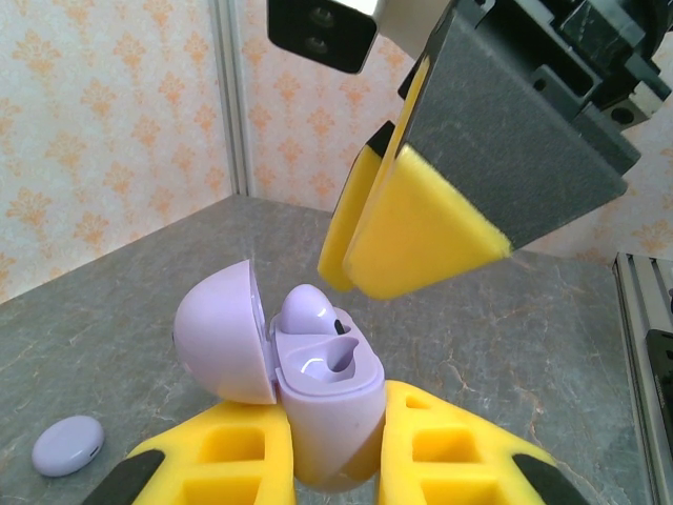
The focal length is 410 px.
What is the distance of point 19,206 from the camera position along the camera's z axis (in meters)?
0.551

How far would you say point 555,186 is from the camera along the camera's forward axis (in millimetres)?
95

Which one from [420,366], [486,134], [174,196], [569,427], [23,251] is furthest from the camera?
[174,196]

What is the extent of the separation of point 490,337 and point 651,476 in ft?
0.586

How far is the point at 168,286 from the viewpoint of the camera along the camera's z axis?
561 millimetres

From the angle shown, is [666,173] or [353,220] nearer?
[353,220]

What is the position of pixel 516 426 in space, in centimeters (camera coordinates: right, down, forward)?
(16.1, 15.0, 35.7)

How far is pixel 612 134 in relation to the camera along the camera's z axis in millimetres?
105

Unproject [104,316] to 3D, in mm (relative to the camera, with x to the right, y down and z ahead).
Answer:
(-277, 77, 502)

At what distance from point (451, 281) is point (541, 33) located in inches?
19.14

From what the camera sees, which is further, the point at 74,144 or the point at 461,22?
the point at 74,144

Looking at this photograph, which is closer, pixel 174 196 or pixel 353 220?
pixel 353 220

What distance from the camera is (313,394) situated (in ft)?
0.231

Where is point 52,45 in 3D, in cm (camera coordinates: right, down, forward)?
(-37.5, -27.8, 54.9)

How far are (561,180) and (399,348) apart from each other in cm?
37.2

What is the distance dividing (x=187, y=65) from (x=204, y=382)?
31.76 inches

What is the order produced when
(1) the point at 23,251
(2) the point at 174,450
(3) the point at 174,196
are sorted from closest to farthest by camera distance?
(2) the point at 174,450 < (1) the point at 23,251 < (3) the point at 174,196

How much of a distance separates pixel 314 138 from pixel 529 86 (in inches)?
29.21

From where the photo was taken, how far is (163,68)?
27.84 inches

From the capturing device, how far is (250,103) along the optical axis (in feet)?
2.769

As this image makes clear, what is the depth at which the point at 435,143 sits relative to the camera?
9.3 cm

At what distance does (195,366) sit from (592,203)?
94mm

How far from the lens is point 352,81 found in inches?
28.64
